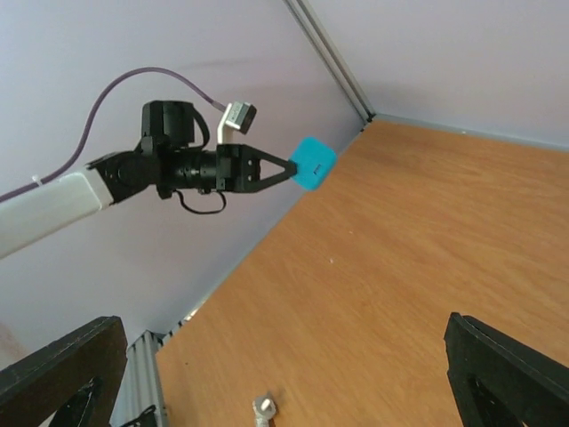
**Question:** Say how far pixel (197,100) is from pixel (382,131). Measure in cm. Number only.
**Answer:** 38.2

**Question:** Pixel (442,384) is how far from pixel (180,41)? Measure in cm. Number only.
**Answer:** 65.9

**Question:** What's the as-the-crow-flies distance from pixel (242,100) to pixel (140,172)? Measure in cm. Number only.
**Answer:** 32.6

